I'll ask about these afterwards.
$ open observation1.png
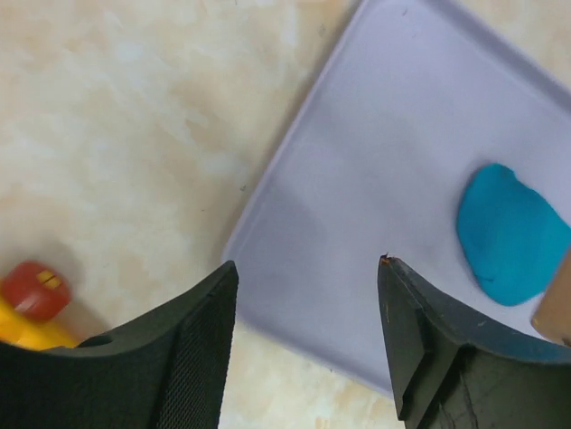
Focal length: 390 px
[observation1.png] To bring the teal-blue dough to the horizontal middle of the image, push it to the left.
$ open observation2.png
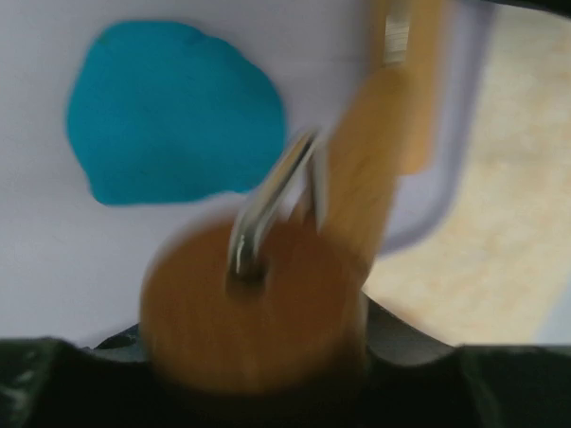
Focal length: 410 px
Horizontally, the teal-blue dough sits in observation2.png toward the left.
